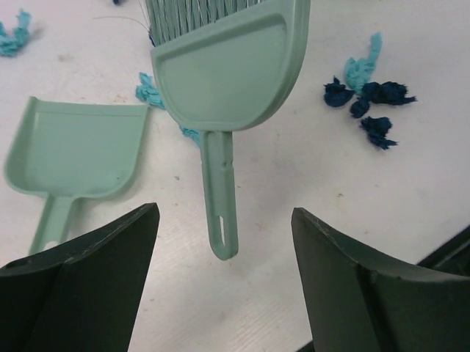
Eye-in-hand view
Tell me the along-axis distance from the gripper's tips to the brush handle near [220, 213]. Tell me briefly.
Looks like 0.015 metres.
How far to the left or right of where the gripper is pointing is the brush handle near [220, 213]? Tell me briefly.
Best guess: 0.003 metres to the left.
